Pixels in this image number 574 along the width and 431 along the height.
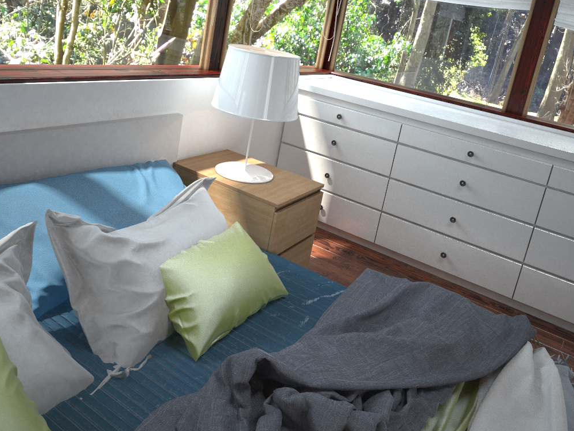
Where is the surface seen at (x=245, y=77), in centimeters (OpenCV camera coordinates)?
(-17, -58, 205)

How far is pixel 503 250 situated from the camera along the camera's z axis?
8.82 ft

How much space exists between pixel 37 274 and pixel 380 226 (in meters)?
1.96

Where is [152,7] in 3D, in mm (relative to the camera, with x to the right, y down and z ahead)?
(-600, -912, 2102)

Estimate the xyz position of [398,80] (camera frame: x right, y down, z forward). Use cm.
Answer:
(79, -94, 343)

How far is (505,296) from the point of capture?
278cm

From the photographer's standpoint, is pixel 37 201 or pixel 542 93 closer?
pixel 37 201

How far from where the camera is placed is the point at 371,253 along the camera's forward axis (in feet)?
10.1

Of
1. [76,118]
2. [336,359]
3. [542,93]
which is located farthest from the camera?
[542,93]

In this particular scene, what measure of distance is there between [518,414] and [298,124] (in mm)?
2053

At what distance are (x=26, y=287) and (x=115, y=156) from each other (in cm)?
78

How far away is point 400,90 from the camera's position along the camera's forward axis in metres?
3.34

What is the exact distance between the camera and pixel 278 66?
2051 mm

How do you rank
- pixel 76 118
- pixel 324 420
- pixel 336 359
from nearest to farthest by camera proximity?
pixel 324 420 → pixel 336 359 → pixel 76 118

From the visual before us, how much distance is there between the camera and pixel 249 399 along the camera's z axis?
121 centimetres

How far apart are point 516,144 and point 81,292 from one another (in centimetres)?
210

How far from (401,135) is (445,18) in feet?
3.31

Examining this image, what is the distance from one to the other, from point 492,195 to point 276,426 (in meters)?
1.94

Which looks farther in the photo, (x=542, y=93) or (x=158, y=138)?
(x=542, y=93)

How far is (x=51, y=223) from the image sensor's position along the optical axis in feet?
4.58

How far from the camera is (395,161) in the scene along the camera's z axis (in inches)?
112

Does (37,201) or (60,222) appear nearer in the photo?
(60,222)

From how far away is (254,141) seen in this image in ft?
9.74
